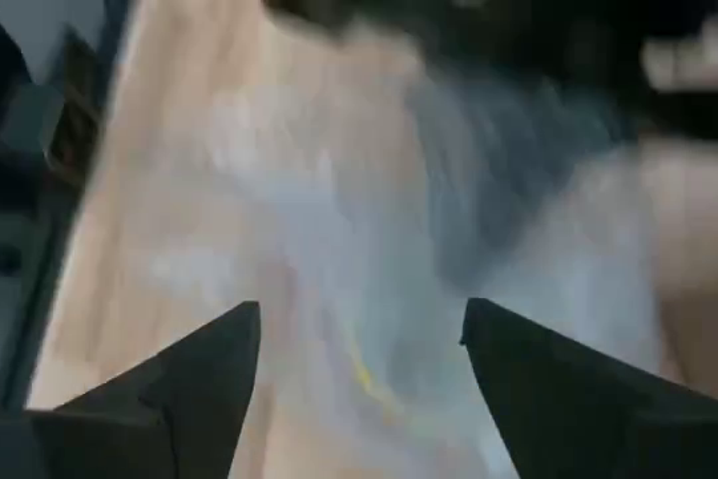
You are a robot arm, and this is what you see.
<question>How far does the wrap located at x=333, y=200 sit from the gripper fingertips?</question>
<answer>17.8cm.</answer>
